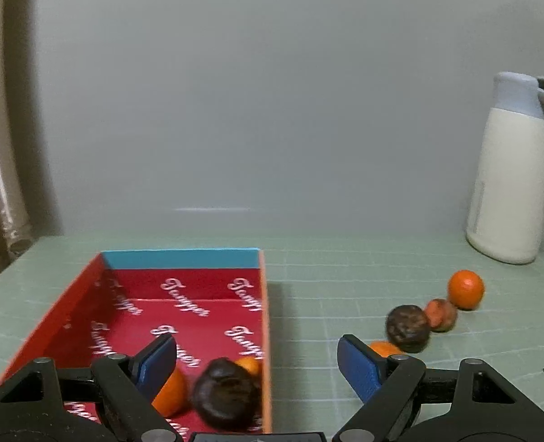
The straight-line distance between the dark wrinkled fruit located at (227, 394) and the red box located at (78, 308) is 15.9 cm.
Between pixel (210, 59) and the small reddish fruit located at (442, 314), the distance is 44.5 cm.
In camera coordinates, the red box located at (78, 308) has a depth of 25.2 cm.
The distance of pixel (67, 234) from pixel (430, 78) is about 69.3 cm.
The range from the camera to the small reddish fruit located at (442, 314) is 26.9 cm.
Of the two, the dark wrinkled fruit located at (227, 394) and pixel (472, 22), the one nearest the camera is the dark wrinkled fruit located at (227, 394).
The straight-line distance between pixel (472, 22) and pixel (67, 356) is 67.6 cm.
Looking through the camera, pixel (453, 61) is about 42.8 cm away.
